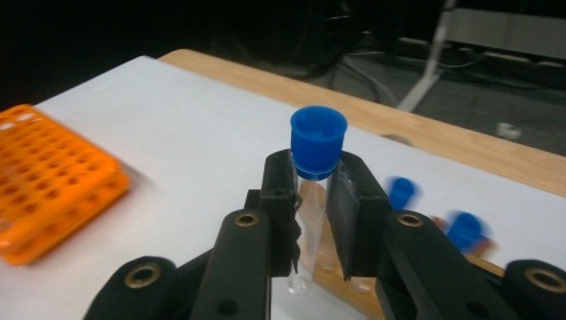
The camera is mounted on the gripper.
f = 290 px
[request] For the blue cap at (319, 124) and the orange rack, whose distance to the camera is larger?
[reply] The orange rack.
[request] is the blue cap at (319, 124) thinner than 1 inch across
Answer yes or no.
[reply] Yes.
